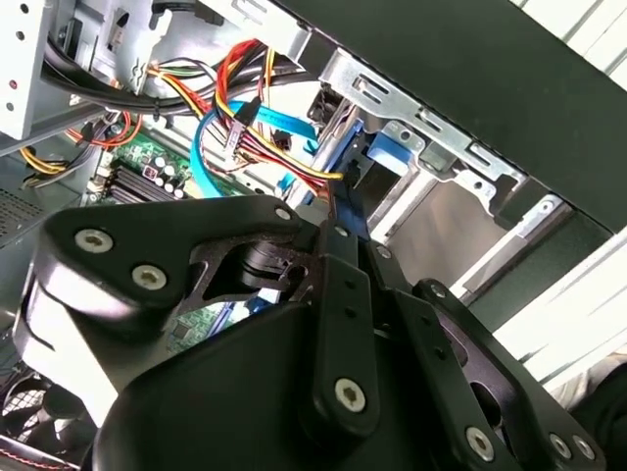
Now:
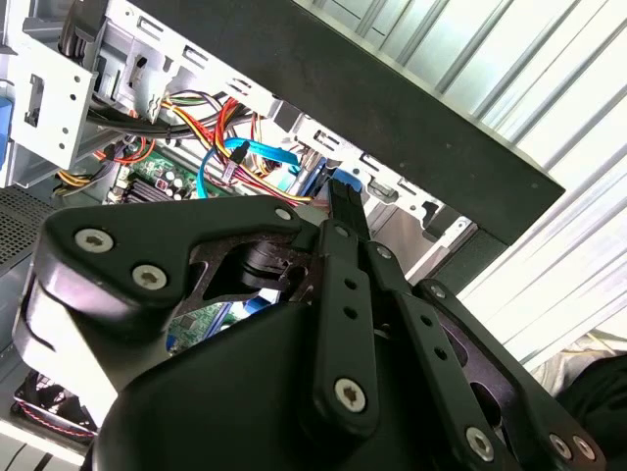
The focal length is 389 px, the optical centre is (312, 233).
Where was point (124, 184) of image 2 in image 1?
[107, 173]
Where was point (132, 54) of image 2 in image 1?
[111, 7]
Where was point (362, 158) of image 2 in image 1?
[420, 114]
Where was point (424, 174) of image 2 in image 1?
[507, 134]
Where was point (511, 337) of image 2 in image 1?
[547, 343]
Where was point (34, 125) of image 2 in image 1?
out of view
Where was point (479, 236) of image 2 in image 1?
[574, 221]
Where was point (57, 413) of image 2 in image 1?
[27, 442]
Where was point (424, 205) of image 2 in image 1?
[497, 180]
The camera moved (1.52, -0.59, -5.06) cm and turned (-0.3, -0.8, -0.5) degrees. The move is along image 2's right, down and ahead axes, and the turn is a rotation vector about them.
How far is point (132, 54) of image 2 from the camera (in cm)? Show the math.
Same point in image 1: (111, 7)
Lens distortion: small
Without the rotation = (111, 7) rotated by (0.3, 0.8, 0.5) degrees = (119, 4)
Parallax in y = 4 - 54 = -50 px
Pixels from centre = 4 - 233 = -229 px
Depth = (focal length · move down - pixels from centre · move ahead) / parallax = (389 · (-0.59) - (-229) · (-5.06)) / (-50) = (-229.51 - 1158.74) / (-50) = -1388.25 / (-50) = 27.8 cm
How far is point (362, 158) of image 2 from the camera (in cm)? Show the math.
Same point in image 1: (420, 114)
Lens distortion: small
Without the rotation = (420, 114) rotated by (0.3, 0.8, 0.5) degrees = (427, 112)
Parallax in x = 427 - 362 = 65 px
Pixels from centre = 427 - 312 = 115 px
Depth = (focal length · move right - pixels from centre · move ahead) / parallax = (389 · 1.52 - 115 · (-5.06)) / 65 = (591.28 - (-581.9)) / 65 = 1173.18 / 65 = 18.0 cm
